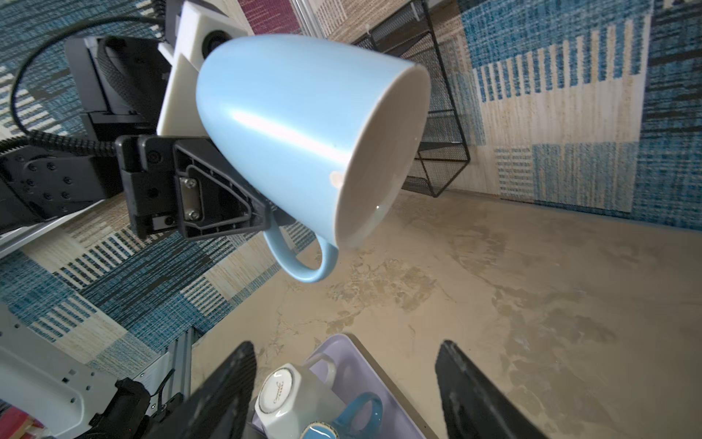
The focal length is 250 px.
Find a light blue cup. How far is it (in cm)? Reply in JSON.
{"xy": [313, 110], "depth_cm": 8.4}
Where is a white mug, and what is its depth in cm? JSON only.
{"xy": [296, 400], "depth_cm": 27.3}
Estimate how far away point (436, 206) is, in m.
0.62
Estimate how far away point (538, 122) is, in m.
0.42
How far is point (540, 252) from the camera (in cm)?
39.5
